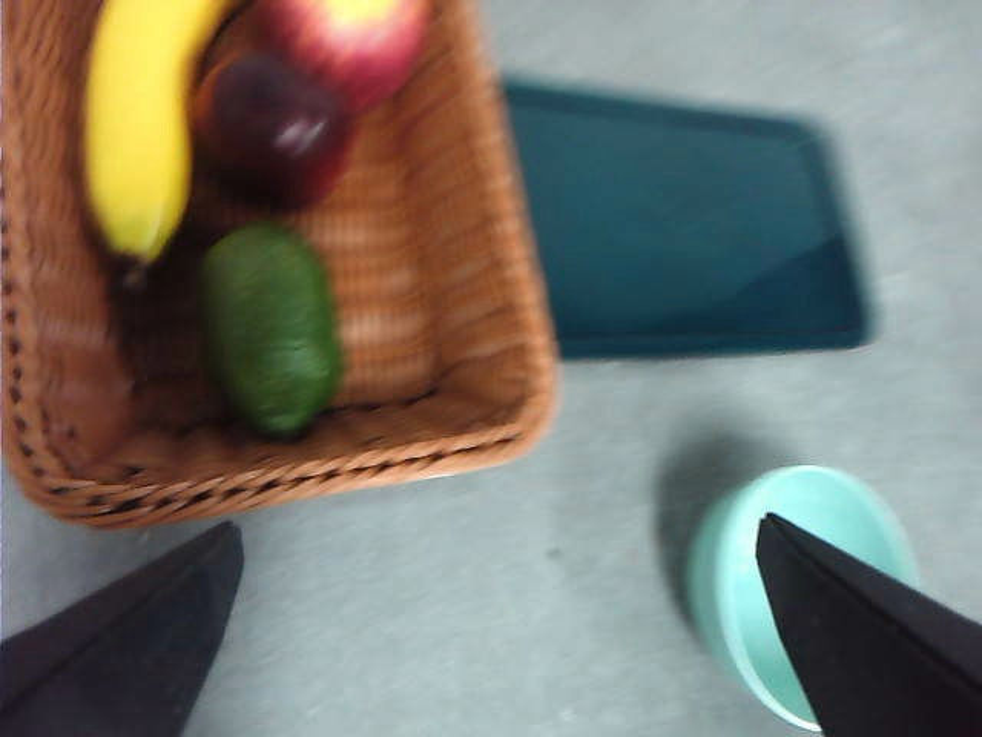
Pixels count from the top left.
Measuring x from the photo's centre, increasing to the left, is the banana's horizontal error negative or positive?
positive
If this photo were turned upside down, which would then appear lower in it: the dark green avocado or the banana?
the banana
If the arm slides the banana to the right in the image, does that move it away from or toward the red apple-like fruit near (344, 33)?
toward
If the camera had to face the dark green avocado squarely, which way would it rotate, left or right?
left
